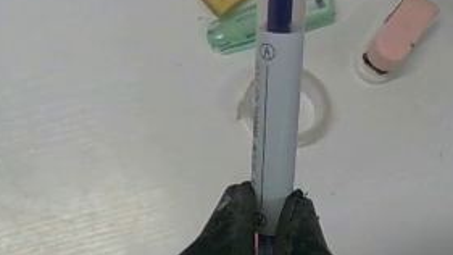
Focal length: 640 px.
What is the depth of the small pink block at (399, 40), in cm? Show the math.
True size ≈ 2.4 cm
Endpoints: (380, 26), (411, 49)
Size in pixels = √((411 - 380)² + (49 - 26)²) = 39 px
Depth = focal length · true size / size in pixels = 640 · 2.4 / 39 = 39.4 cm
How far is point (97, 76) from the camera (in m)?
0.39
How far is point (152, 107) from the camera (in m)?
0.39
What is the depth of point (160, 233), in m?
0.37
